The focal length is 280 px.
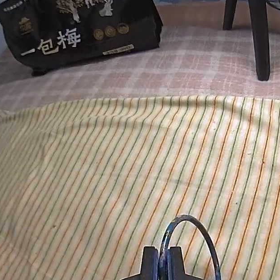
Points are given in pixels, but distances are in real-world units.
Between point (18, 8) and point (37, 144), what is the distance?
0.735ft

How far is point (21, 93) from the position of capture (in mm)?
428

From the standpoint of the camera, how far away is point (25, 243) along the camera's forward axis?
240 millimetres

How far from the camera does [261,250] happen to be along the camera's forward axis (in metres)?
0.171

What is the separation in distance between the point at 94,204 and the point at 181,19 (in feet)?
1.092

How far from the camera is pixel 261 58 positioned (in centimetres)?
28.6

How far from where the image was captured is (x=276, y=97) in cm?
26.0

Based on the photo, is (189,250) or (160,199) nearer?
(189,250)

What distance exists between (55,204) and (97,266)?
0.082m

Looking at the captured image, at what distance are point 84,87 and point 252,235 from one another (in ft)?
0.935

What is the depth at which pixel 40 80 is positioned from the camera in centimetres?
43.2

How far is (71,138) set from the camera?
0.307 meters

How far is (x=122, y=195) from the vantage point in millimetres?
239

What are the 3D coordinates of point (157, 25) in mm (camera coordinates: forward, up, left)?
(382, 169, -23)

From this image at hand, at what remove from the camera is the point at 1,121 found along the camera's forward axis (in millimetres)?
386

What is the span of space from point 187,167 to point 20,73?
399mm

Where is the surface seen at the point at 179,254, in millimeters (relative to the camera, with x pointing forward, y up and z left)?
(107, -47, -16)

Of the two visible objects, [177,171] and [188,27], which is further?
[188,27]

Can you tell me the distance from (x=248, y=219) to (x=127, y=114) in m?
0.173

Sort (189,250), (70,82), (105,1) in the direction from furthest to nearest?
(70,82) > (105,1) > (189,250)

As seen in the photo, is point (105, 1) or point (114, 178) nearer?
point (114, 178)

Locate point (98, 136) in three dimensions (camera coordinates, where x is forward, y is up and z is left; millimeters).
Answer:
(295, 4, 44)

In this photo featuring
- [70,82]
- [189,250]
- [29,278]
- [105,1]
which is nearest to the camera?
[189,250]
